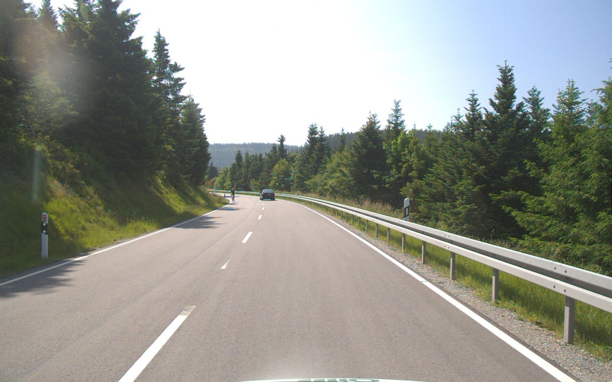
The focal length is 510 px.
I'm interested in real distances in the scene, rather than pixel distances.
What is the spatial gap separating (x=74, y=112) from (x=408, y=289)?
2816 cm

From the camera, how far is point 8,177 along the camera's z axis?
18174 millimetres

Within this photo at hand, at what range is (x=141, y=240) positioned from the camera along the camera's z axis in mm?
16504

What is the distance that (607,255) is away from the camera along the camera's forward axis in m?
13.8

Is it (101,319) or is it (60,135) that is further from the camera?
(60,135)

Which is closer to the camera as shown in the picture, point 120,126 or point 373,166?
point 120,126

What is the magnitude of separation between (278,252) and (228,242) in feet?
9.69

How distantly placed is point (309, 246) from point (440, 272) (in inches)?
190

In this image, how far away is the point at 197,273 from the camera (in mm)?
9458

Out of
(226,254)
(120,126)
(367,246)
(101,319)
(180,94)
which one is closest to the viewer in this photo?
(101,319)

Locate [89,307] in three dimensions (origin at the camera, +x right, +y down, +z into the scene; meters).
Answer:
(-2.92, 1.51, 6.79)

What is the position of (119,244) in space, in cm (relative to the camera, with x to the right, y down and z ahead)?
(-560, 159, 1504)

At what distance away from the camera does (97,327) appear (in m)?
5.72

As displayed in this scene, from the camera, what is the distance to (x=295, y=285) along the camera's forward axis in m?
8.29

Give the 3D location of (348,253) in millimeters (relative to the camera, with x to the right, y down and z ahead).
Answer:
(915, 1527, 12539)

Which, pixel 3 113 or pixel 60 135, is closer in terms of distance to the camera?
pixel 3 113

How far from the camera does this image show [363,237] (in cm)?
1647

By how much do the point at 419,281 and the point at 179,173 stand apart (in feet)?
137

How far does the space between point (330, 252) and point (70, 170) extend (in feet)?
49.9

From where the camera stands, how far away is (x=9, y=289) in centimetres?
838

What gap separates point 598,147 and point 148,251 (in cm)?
1306

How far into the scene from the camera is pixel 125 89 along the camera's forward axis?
3075cm

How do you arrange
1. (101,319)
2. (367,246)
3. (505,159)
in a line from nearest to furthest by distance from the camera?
(101,319) → (367,246) → (505,159)
